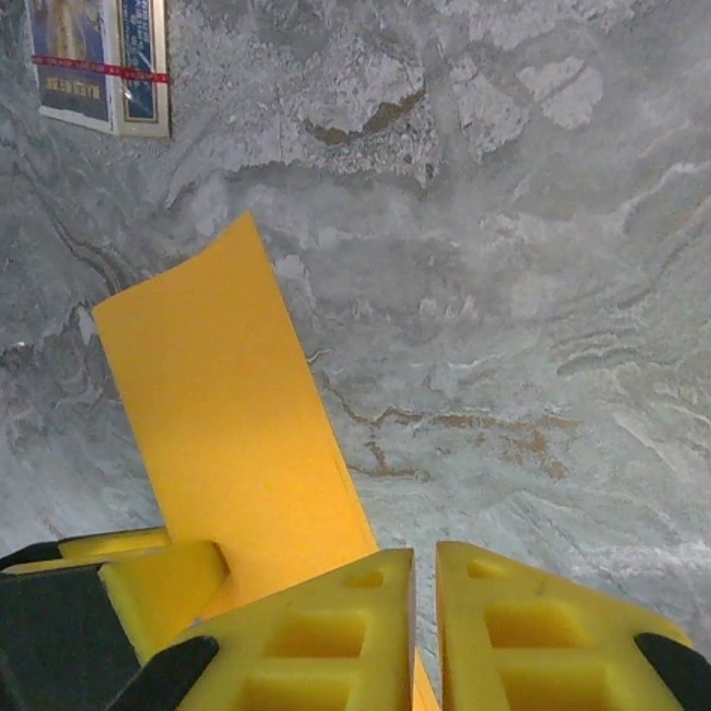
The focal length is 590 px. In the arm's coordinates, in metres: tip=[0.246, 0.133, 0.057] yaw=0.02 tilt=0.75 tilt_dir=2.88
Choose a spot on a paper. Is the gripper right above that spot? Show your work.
Paper: pixel (221, 426)
Going straight down, the gripper lands at: (563, 475)
Offset right in the image ≈ -0.122 m
Offset up in the image ≈ -0.016 m (measured parallel to the ground, though from here the point appears above the landing spot)
Image right, in the arm's axes = (cos(yaw), sin(yaw)) = (cos(0.02), sin(0.02)) = (1.000, 0.020)
Image up, in the arm's axes = (-sin(yaw), cos(yaw)) = (-0.020, 1.000)
Move = offset right · image right + offset up · image up = -0.122 · (1.000, 0.020) + (-0.016) · (-0.020, 1.000) = (-0.122, -0.018) m
New position = tip + move = (0.246, 0.133) + (-0.122, -0.018) = (0.124, 0.115) m
Distance to move = √((-0.122)² + (-0.018)²) = 0.123 m
Lined up (within 0.02 m)? 0.123 ≥ 0.02, so no
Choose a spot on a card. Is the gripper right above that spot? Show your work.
Card: pixel (93, 57)
Going straight down, the gripper lands at: (563, 475)
Offset right in the image ≈ -0.147 m
Offset up in the image ≈ 0.102 m
Image right, in the arm's axes = (cos(yaw), sin(yaw)) = (cos(0.02), sin(0.02)) = (1.000, 0.020)
Image up, in the arm's axes = (-sin(yaw), cos(yaw)) = (-0.020, 1.000)
Move = offset right · image right + offset up · image up = -0.147 · (1.000, 0.020) + 0.102 · (-0.020, 1.000) = (-0.149, 0.099) m
New position = tip + move = (0.246, 0.133) + (-0.149, 0.099) = (0.097, 0.232) m
Distance to move = √((-0.149)² + 0.099²) = 0.179 m
Lined up (within 0.02 m)? 0.179 ≥ 0.02, so no
